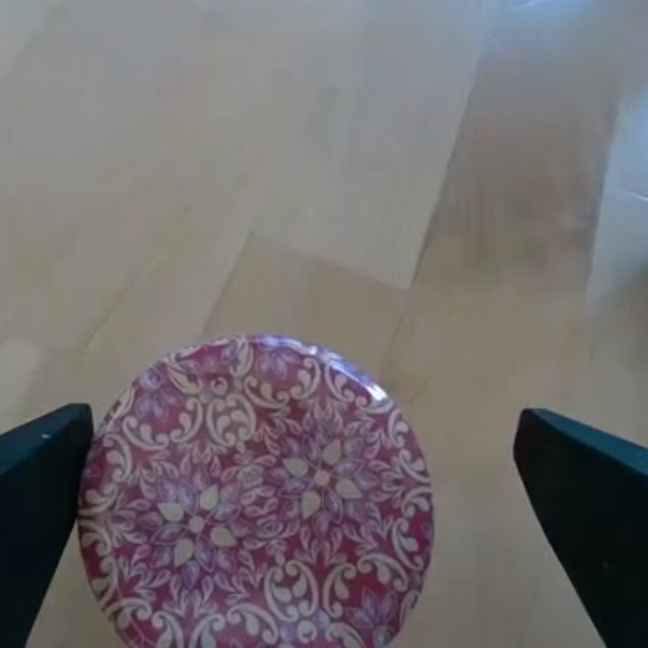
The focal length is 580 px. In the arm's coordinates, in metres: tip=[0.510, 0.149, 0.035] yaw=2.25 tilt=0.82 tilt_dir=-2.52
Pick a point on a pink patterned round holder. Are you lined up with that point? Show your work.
Pink patterned round holder: at (256, 515)
Going straight down, the gripper lands at: (302, 431)
Offset right in the picture ≈ -0.008 m
Offset up in the picture ≈ -0.015 m
Picture right, in the arm's axes = (cos(yaw), sin(yaw)) = (cos(2.25), sin(2.25)) = (-0.628, 0.778)
Picture up, in the arm's axes = (-sin(yaw), cos(yaw)) = (-0.778, -0.628)
Move = offset right × picture right + offset up × picture up = -0.008 × (-0.628, 0.778) + (-0.015) × (-0.778, -0.628) = (0.017, 0.003) m
Goal = tip + move = (0.510, 0.149) + (0.017, 0.003) = (0.527, 0.152) m
Length of the move = √(0.017² + 0.003²) = 0.017 m
Lined up (within 0.02 m)? 0.017 < 0.02, so yes
